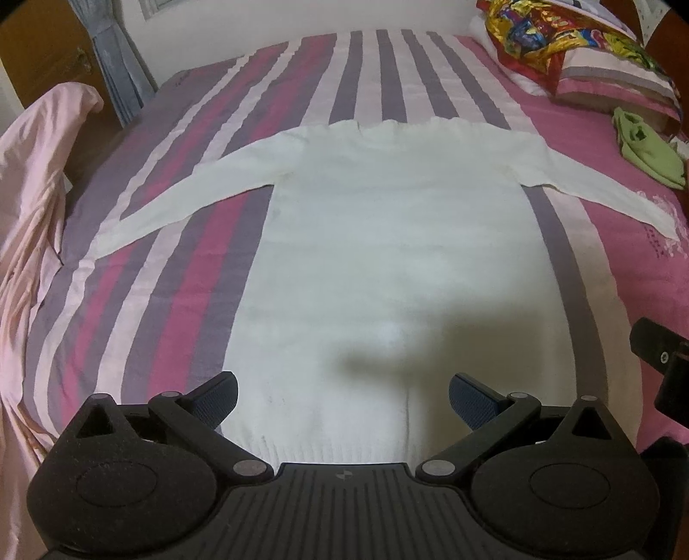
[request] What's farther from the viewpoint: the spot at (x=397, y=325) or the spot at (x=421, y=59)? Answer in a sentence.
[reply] The spot at (x=421, y=59) is more distant.
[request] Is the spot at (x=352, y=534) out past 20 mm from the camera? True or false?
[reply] true
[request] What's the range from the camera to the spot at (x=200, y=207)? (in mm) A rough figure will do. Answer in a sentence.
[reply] The camera is 474 mm from the spot at (x=200, y=207).
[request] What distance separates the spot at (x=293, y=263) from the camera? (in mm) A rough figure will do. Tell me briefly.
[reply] Estimated at 377 mm.
